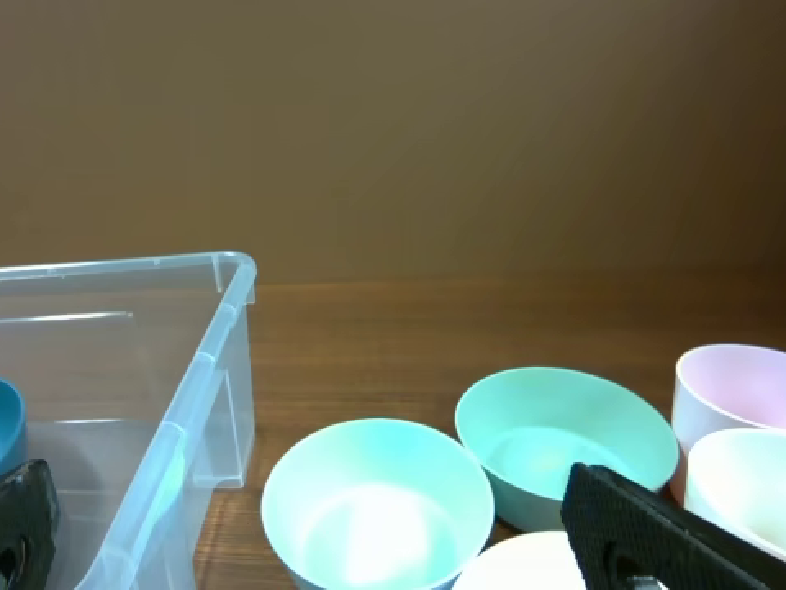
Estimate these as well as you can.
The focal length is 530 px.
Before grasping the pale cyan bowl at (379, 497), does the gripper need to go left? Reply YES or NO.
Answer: NO.
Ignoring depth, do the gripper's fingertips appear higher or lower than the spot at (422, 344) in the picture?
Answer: Lower.
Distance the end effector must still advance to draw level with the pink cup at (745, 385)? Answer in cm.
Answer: 18.5 centimetres.
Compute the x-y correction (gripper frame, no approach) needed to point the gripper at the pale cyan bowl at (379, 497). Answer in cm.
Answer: 3.2 centimetres right / 17.8 centimetres down.
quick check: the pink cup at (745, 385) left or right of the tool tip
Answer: Right.
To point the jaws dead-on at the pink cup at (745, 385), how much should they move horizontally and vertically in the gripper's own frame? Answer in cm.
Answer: 24.3 centimetres right / 10.4 centimetres down.
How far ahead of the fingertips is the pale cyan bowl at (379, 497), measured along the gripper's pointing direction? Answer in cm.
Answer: 17.3 centimetres.
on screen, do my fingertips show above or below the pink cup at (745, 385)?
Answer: Below.
